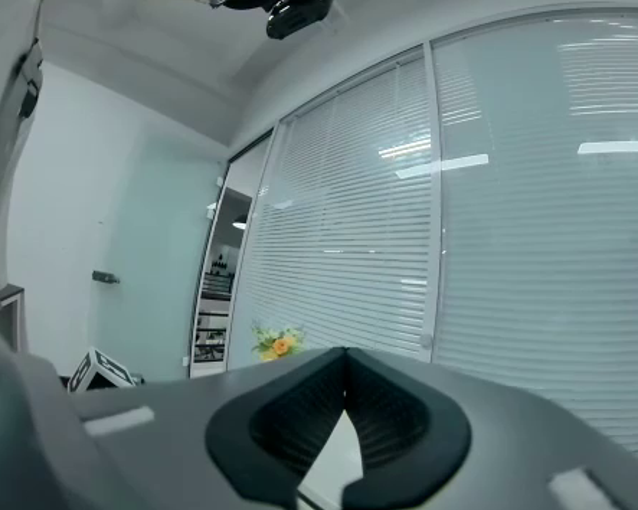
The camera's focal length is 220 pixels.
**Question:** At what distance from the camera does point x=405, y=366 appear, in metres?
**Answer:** It's 0.085 m away.

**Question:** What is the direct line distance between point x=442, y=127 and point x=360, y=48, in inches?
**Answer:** Estimated: 38.8 in.

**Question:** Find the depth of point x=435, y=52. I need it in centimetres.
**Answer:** That's 62.1 cm.

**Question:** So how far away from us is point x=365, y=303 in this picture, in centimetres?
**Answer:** I'd say 66.3 cm.

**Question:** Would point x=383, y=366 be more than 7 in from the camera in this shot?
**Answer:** No.

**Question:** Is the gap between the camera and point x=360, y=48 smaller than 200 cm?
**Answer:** Yes.

